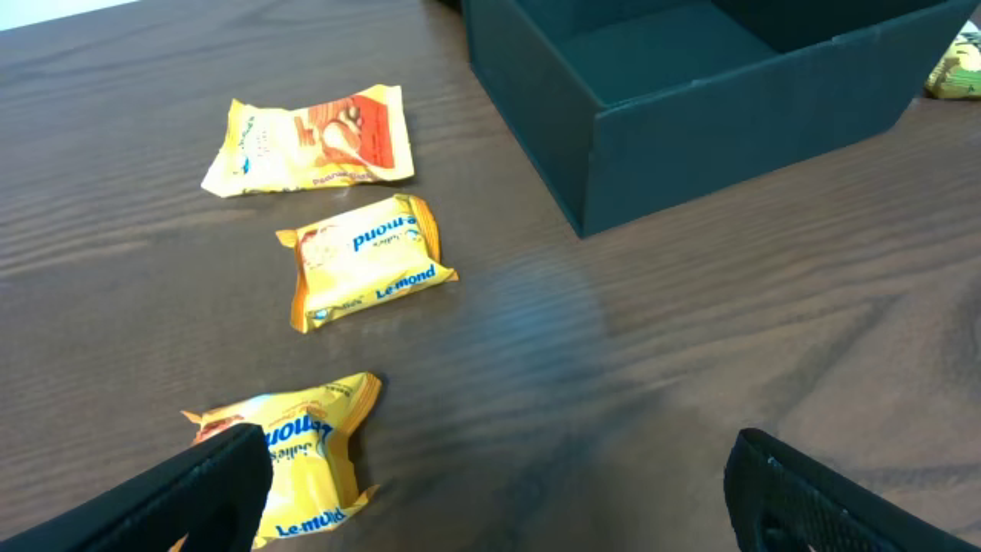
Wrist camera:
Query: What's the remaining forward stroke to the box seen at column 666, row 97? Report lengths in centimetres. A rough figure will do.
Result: Around 14 cm to go.
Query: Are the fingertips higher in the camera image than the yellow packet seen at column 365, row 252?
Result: No.
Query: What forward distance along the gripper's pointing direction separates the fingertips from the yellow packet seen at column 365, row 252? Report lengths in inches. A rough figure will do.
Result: I'd say 6 in.
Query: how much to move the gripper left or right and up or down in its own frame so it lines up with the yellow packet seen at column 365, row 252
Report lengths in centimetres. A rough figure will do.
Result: Move the gripper 6 cm to the left and 2 cm down.
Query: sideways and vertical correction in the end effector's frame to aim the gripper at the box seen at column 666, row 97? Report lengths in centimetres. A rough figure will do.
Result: In the tool frame, pointing the fingers straight at the box seen at column 666, row 97 calls for a shift of 7 cm to the right and 5 cm up.
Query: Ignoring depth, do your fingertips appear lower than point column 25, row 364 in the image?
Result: Yes.
